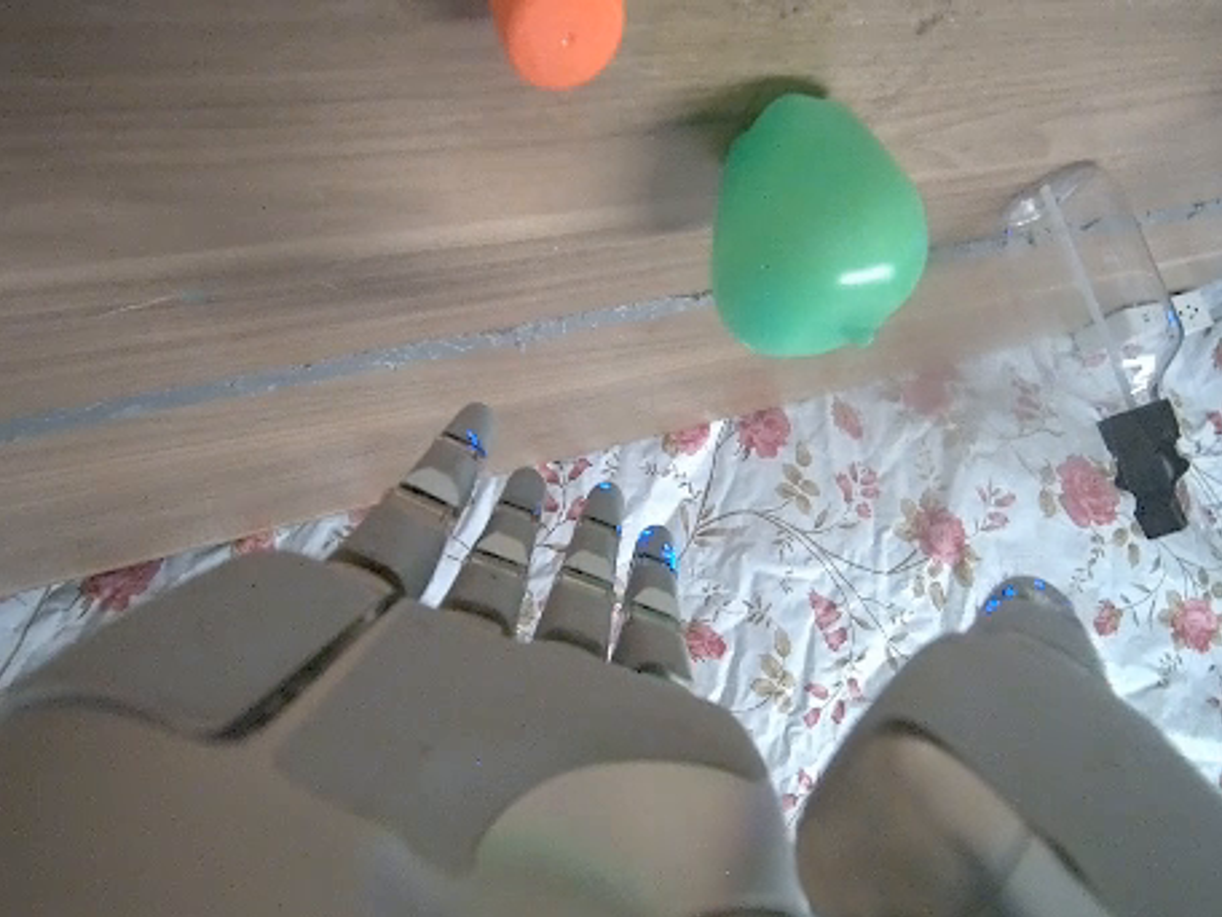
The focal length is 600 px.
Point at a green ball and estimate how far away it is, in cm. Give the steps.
Location: (818, 221)
Edge pixels: (723, 154), (888, 319)
Apparent size = √((888 − 723)² + (319 − 154)²) = 233 px
Real size ≈ 7.5 cm
Distance = focal length × real size / apparent size = 600 × 7.5 / 233 = 19.3 cm
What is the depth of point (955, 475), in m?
0.636
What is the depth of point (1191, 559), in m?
0.662
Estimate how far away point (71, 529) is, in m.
0.346
